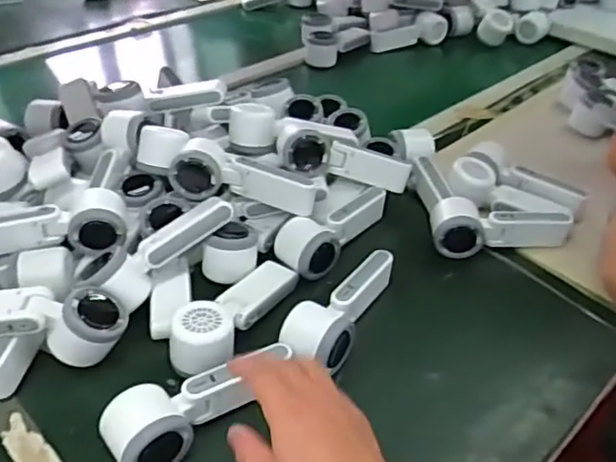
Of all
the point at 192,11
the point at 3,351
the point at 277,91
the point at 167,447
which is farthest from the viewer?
the point at 192,11

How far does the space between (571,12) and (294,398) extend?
1.215 meters

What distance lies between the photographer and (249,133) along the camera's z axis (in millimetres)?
765

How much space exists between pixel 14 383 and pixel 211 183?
27.4 cm

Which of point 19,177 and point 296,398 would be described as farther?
point 19,177

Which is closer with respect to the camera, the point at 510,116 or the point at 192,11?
the point at 510,116

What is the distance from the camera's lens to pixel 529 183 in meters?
0.766

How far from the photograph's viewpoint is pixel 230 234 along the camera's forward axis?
64.1 cm

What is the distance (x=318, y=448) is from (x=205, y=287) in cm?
30.1

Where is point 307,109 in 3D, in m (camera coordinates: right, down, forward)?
(-0.001, -0.167, 0.822)

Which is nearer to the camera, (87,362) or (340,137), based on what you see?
(87,362)

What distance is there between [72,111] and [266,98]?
26.8 centimetres

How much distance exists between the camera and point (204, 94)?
2.616 feet

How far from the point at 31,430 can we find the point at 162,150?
34.5 cm

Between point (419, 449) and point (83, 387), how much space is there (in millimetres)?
313

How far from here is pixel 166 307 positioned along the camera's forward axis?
605mm

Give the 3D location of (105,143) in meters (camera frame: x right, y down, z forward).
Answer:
(-0.250, -0.109, 0.752)

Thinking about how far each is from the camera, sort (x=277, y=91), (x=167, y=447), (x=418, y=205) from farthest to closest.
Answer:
(x=277, y=91) > (x=418, y=205) > (x=167, y=447)

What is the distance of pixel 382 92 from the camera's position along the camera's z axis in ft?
3.986

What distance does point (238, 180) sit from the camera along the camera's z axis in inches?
26.82

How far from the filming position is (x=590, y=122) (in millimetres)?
871

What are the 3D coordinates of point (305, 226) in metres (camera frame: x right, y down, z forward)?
(-0.003, -0.005, 0.662)

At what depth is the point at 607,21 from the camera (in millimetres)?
1278
